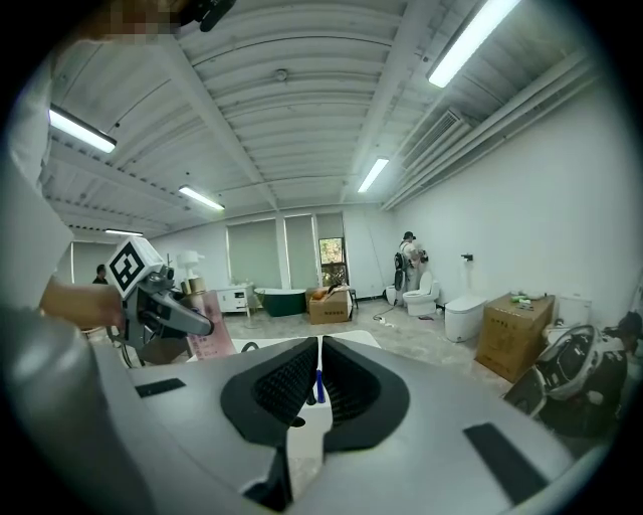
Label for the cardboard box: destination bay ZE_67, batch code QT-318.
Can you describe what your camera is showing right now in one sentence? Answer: A wide-angle view past a gripper with dark jaws shows a white-walled room with strip lights on the ceiling, toilets and a cardboard box along the right side, a dark green bathtub near the far wall, and a few people around.
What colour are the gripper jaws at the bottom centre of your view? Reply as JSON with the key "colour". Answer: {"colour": "black"}
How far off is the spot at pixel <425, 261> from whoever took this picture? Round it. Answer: 3.2 meters
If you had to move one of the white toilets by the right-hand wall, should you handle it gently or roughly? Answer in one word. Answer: Gently
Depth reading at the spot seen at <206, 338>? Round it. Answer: 0.2 meters
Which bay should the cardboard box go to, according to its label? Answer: Bay ZE_67
